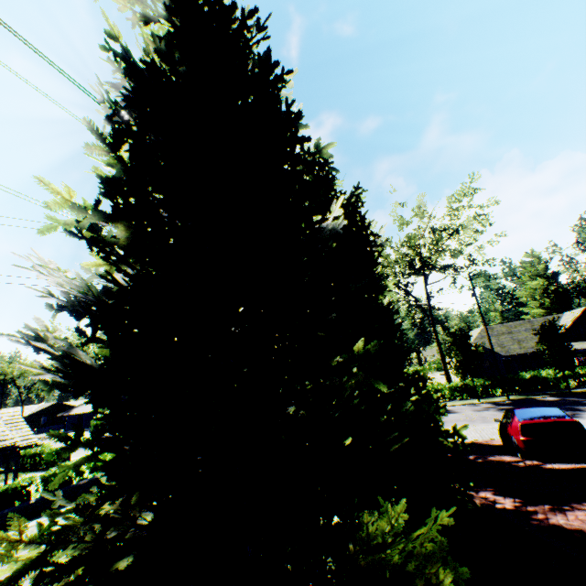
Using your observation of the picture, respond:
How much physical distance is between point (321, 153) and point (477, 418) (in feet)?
80.9

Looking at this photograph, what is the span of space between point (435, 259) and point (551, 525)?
32.5 m

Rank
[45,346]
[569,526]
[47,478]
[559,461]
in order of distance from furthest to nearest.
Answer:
[47,478], [559,461], [569,526], [45,346]

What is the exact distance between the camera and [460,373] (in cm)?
2833

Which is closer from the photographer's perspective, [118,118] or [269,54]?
[269,54]

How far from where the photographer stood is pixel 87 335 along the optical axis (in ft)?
8.32

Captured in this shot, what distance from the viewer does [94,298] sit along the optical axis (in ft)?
7.52

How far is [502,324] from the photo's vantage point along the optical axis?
141 ft

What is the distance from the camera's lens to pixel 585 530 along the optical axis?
5.12m

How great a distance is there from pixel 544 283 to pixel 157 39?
83481 mm

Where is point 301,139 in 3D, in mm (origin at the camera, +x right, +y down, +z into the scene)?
(80, -1412, 2697)

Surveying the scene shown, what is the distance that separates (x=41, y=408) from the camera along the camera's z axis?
71250 millimetres

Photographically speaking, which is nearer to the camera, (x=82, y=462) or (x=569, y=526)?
(x=82, y=462)

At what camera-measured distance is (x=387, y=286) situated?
874 cm

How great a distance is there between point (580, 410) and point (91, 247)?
1107 inches

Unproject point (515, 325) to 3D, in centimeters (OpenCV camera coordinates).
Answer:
(3189, 465, 4191)

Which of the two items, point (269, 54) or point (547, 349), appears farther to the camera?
point (547, 349)

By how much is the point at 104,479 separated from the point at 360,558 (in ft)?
8.85

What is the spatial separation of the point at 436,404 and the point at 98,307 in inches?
243

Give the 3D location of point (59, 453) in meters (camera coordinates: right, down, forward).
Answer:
(-1.73, 1.19, 2.17)

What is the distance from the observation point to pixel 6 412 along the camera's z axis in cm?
1861

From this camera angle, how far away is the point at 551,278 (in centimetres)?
6394

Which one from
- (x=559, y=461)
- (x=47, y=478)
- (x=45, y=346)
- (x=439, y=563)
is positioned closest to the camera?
(x=45, y=346)
